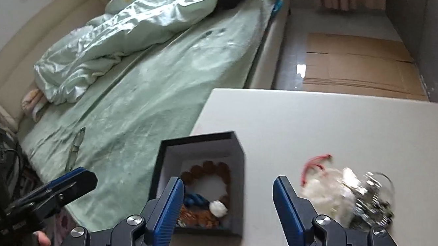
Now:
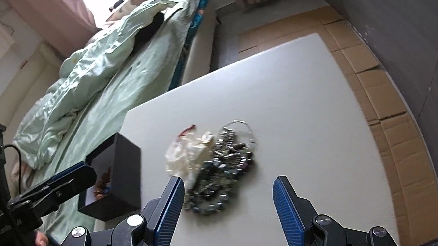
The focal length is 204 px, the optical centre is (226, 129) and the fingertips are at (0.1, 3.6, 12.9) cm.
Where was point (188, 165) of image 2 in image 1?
[334, 207]
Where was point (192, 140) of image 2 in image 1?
[336, 178]
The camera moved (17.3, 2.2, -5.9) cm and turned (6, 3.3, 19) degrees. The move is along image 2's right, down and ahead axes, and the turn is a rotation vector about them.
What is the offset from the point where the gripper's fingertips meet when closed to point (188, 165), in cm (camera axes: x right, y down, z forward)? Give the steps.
In image 1: (334, 207)
Lens distortion: too large to triangulate
Estimated depth ≈ 23.7 cm
Right of the camera = (x - centre x) * depth / focal length = (188 - 226) * 23.7 / 204 = -4.4 cm
Down from the camera = (y - centre y) * depth / focal length = (165 - 129) * 23.7 / 204 = 4.2 cm
Offset = (right, down, depth) - fingertips = (-4.4, 4.2, 23.7) - (0.1, 3.6, 12.9) = (-4.5, 0.6, 10.8) cm
Would the fingertips close on that exact spot? no
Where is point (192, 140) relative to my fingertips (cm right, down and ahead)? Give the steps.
In image 1: (336, 178)
Lens distortion: too large to triangulate
Estimated depth ≈ 27.0 cm
Right of the camera = (x - centre x) * depth / focal length = (192 - 226) * 27.0 / 204 = -4.5 cm
Down from the camera = (y - centre y) * depth / focal length = (140 - 129) * 27.0 / 204 = 1.5 cm
Offset = (right, down, depth) - fingertips = (-4.5, 1.5, 27.0) - (0.1, 3.6, 12.9) = (-4.6, -2.1, 14.1) cm
Would the fingertips close on that exact spot? no
